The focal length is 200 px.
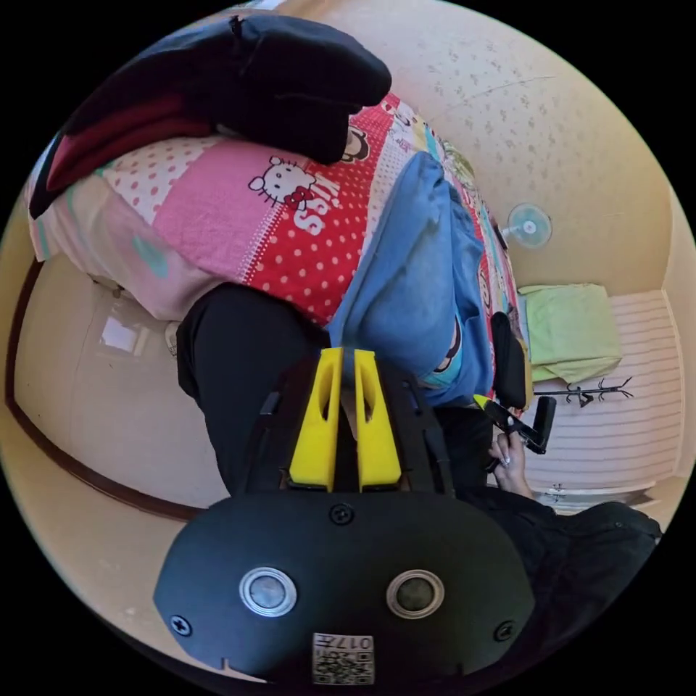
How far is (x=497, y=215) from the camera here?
4.396ft

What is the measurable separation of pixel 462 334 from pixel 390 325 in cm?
25.6

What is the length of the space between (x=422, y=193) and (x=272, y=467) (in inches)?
23.50

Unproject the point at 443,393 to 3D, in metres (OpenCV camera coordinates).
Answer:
(0.233, 0.096, 0.483)

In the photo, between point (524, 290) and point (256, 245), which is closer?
point (256, 245)

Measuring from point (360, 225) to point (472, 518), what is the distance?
0.331 meters

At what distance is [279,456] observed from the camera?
0.218ft

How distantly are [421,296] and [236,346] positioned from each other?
0.989 feet

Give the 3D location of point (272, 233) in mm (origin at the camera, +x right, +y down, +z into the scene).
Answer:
(-91, -140, 200)

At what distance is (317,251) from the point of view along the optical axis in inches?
9.16

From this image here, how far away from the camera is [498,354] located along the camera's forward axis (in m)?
0.651

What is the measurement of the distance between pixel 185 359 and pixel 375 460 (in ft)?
0.958

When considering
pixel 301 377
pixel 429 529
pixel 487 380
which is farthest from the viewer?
pixel 487 380

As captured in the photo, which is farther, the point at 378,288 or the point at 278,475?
the point at 378,288

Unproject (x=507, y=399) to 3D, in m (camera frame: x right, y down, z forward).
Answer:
(0.609, 0.171, 0.649)

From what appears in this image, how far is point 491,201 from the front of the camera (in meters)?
1.252

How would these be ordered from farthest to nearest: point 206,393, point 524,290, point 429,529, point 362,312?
point 524,290 > point 362,312 > point 206,393 > point 429,529

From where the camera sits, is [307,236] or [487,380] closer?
[307,236]

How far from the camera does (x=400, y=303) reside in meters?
0.314

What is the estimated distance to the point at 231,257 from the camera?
19.0 cm

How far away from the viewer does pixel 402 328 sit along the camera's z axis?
32.4 cm

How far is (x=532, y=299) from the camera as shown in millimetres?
1889

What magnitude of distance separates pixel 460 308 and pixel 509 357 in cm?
40.3
